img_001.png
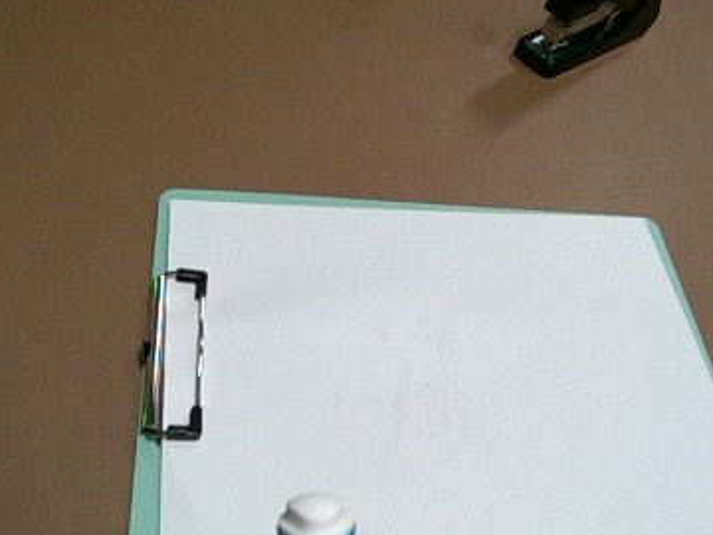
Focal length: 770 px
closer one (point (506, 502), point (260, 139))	Point (506, 502).
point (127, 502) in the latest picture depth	32.8 centimeters.
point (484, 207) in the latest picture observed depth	47.8 centimeters.
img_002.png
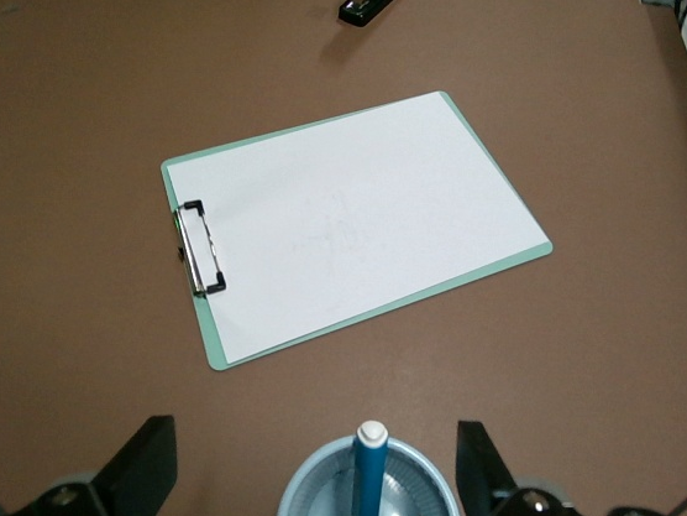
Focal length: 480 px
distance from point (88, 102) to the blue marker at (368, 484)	47.9 centimeters.
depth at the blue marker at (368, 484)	23.8 centimeters.
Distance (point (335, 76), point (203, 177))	19.6 centimeters.
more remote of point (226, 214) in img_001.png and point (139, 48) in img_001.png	Point (139, 48) in img_001.png.
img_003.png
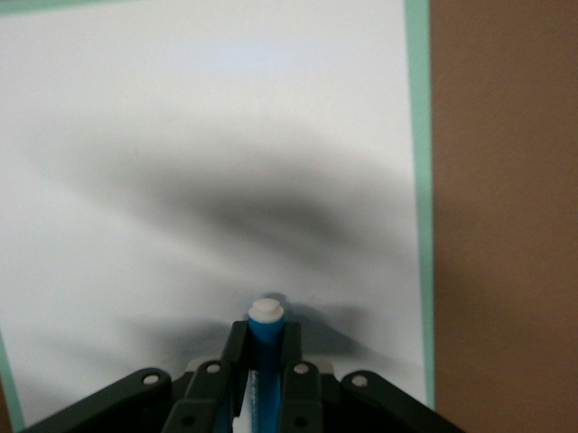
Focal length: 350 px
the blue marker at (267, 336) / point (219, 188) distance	6.9 centimeters.
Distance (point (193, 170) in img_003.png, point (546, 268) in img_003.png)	17.6 centimeters.
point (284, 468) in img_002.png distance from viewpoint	32.9 centimeters.
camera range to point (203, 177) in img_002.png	45.5 centimeters.
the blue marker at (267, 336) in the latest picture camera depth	14.9 centimeters.
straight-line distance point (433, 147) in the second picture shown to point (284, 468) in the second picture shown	32.5 centimeters.
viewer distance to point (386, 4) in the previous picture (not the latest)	60.5 centimeters.
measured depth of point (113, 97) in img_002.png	51.2 centimeters.
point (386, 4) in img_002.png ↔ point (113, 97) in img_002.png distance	34.9 centimeters.
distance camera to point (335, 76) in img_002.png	53.6 centimeters.
